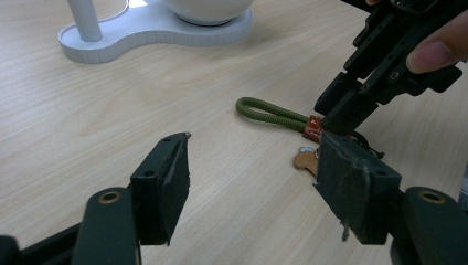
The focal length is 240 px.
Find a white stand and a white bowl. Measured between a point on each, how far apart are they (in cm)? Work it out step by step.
White stand: at (96, 41), depth: about 23.9 cm
White bowl: at (202, 12), depth: about 26.1 cm
Offset in the image plane: about 11.1 cm
Depth offset = 26.1 - 23.9 = 2.2 cm
Total distance = sqrt(offset in the image plane^2 + depth offset^2) = sqrt(11.1^2 + 2.2^2) = 11.3 cm
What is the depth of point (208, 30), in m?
0.28
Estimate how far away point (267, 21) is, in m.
0.36
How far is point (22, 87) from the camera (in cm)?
20.1
